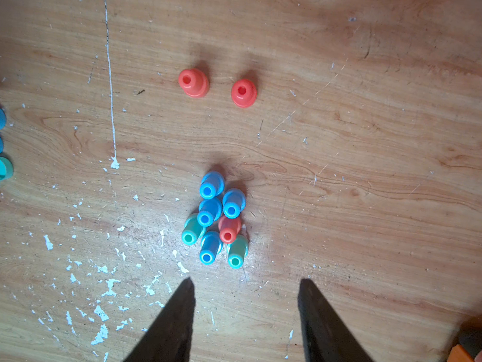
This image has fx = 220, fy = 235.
1. which direction does the small orange cap at (193, 80) need to go to line up with the gripper, right or left as seen in the picture?
Right.
2. If the goal is to move the gripper toward the orange plastic stamp at (228, 224), is the correct sideways direction left or right?
Left.
3. Toward the orange plastic stamp at (228, 224), does the small orange cap at (193, 80) need to move up or down in the image?
Down.
